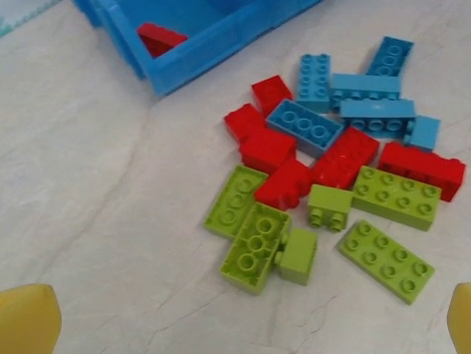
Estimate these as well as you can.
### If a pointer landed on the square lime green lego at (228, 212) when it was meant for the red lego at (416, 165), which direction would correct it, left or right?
right

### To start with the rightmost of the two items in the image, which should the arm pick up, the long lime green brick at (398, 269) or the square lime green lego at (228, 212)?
the long lime green brick

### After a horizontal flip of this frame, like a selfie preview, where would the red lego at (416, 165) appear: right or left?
left

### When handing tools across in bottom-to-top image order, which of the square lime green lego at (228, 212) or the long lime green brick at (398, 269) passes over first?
the long lime green brick

